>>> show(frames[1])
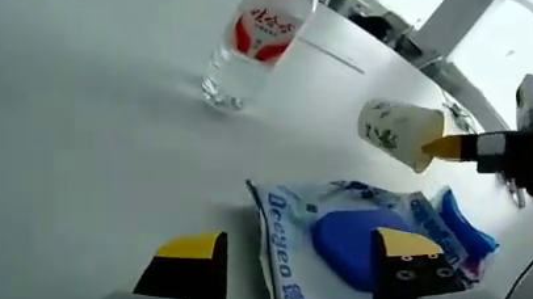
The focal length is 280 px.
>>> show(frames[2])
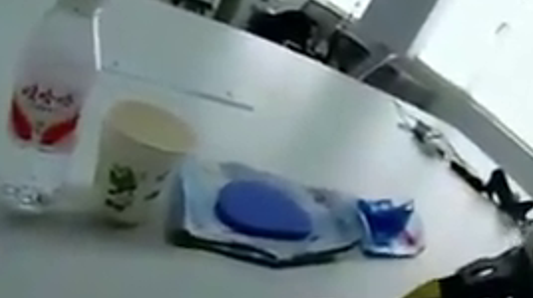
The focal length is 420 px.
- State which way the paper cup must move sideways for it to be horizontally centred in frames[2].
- right
